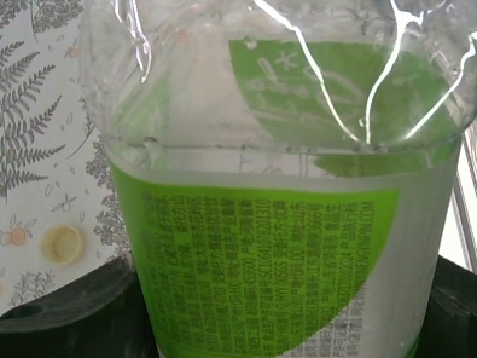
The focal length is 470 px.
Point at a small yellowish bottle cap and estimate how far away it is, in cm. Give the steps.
Location: (62, 247)
Opposite edges: (41, 244), (83, 244)
Size in pixels = 83 - 41 = 42 px
Physical size ≈ 3.3 cm
Depth = focal length × physical size / size in pixels = 470 × 3.3 / 42 = 36.9 cm
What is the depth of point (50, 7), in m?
0.410
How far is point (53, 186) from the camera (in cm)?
37.0
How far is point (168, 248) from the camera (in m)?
0.068
